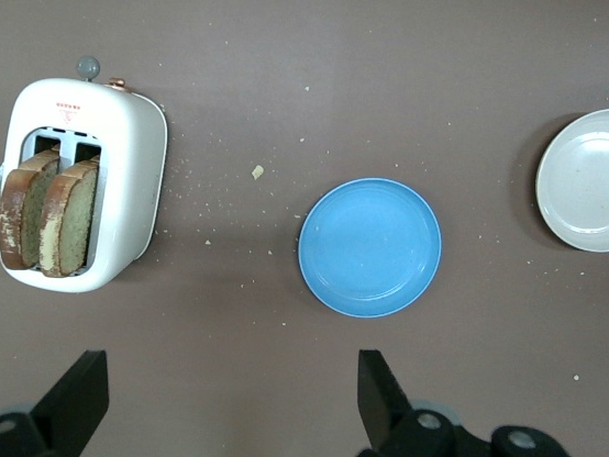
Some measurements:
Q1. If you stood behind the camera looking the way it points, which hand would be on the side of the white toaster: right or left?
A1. Left.

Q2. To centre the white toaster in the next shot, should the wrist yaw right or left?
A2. Left.

